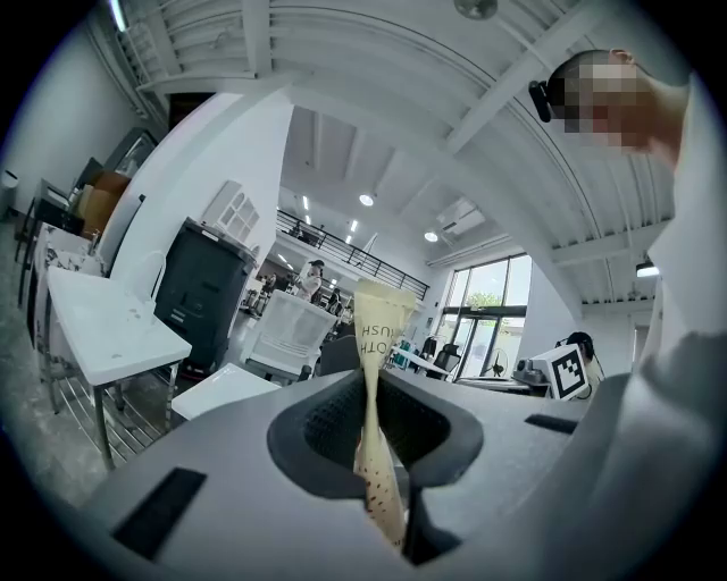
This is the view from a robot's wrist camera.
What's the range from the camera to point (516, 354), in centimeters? 323.3
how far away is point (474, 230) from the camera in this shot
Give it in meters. 5.151
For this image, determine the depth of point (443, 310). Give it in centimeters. 623.9
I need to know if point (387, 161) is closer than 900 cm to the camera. yep
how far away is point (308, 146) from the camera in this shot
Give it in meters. 4.598
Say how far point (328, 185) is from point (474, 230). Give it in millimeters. 5491
